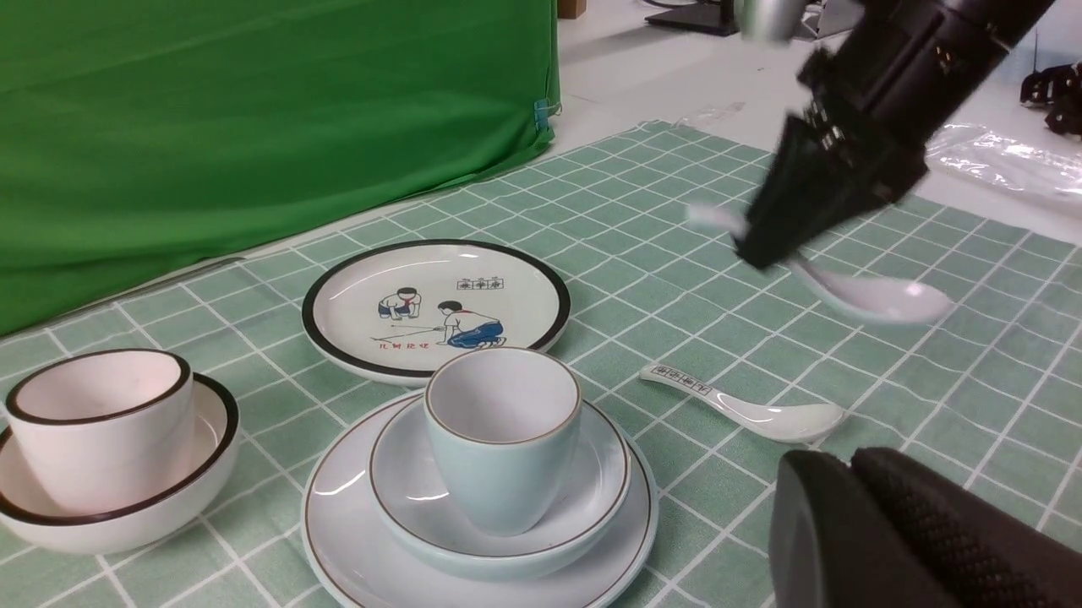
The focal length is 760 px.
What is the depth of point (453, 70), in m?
0.749
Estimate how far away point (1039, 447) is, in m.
0.472
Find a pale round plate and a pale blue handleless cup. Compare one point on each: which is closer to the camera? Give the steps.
Pale round plate: at (423, 301), depth ≈ 58.4 cm
Pale blue handleless cup: at (501, 393), depth ≈ 39.0 cm
Comparison: 39.0 < 58.4
Closer to the camera: pale blue handleless cup
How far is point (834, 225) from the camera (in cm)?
37.1
